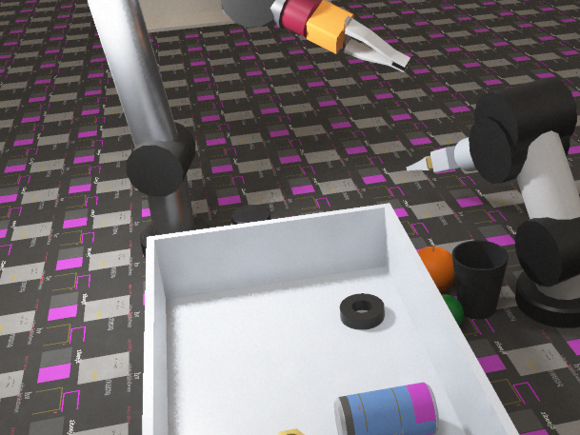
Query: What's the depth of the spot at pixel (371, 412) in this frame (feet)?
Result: 3.1
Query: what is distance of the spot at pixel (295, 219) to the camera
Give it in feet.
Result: 4.1
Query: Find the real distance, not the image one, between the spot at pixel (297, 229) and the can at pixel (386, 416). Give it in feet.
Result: 1.3
